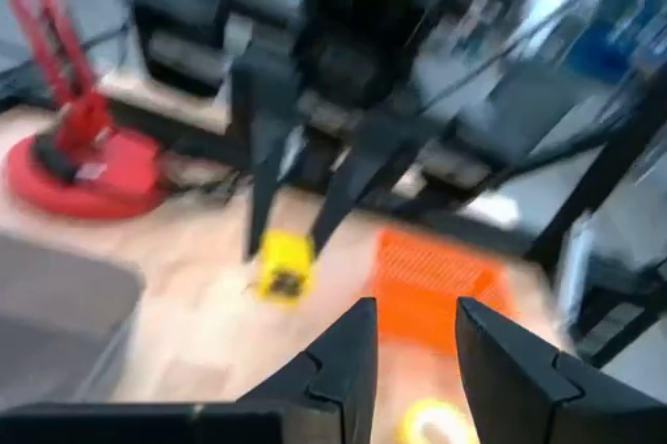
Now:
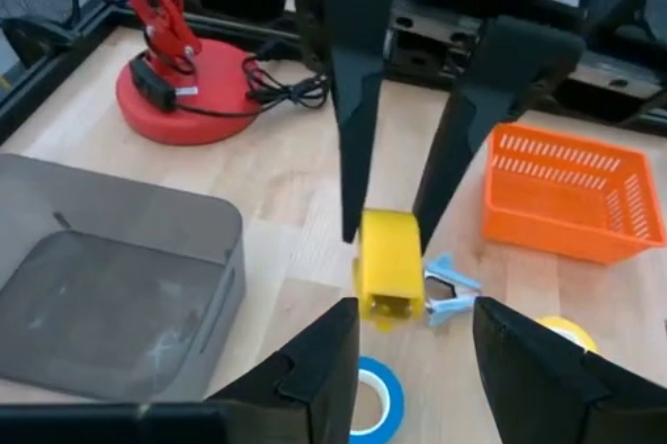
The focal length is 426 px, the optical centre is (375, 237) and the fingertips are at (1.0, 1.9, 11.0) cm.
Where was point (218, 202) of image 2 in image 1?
[116, 269]
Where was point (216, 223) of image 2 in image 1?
[111, 291]
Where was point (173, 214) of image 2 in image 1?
[63, 277]
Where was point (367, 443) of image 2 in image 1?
out of view
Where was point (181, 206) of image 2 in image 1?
[71, 270]
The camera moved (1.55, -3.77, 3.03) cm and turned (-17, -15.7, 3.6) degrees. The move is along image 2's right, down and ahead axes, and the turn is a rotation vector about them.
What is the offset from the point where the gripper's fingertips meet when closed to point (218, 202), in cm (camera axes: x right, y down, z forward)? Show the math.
Match in image 1: (116, 269)
Lens distortion: small
Corrected for the turn = (116, 269) rotated by (17, 15.7, -3.6) degrees = (252, 155)
Shift in y = 155 − 202 = -47 px
Pixels from centre = 155 − 237 = -82 px
Depth = (focal length × move down − pixels from centre × move ahead) ÷ shift = (426 × (-3.77) − (-82) × 3.03) ÷ (-47) = (-1606.02 − (-248.46)) ÷ (-47) = -1357.56 ÷ (-47) = 28.9 cm
Right of the camera ≈ -10.8 cm
Down from the camera ≈ -2.4 cm
Offset = (right, down, depth) − fingertips = (-10.8, -2.4, 28.9) − (1.0, 1.9, 11.0) = (-11.8, -4.3, 17.9) cm
Would the fingertips close on that exact spot? no
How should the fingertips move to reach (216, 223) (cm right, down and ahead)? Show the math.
Match in image 1: (111, 291)
Lens distortion: small
Corrected for the turn = (111, 291) rotated by (17, 15.7, -3.6) degrees = (252, 175)
Shift in y = 175 − 223 = -48 px
Pixels from centre = 175 − 237 = -62 px
Depth = (focal length × move down − pixels from centre × move ahead) ÷ shift = (426 × (-3.77) − (-62) × 3.03) ÷ (-48) = (-1606.02 − (-187.86)) ÷ (-48) = -1418.16 ÷ (-48) = 29.5 cm
Right of the camera = (x − centre x) × depth ÷ focal length = (216 − 375) × 29.5 ÷ 426 = -11.0 cm
Down from the camera = (y − centre y) × depth ÷ focal length = (223 − 237) × 29.5 ÷ 426 = -1.0 cm
Offset = (right, down, depth) − fingertips = (-11.0, -1.0, 29.5) − (1.0, 1.9, 11.0) = (-12.0, -2.9, 18.5) cm
Would the fingertips close on that exact spot? no
